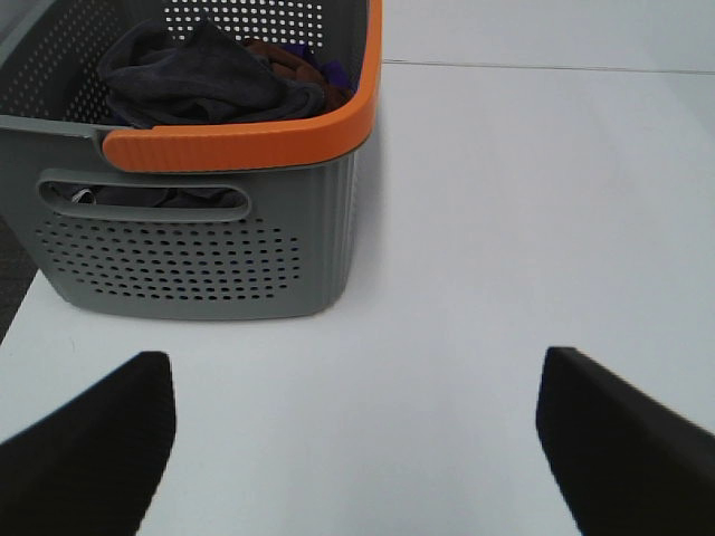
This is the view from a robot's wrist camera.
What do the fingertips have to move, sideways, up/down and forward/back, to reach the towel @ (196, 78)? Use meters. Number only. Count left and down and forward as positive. [+0.125, -0.038, +0.373]
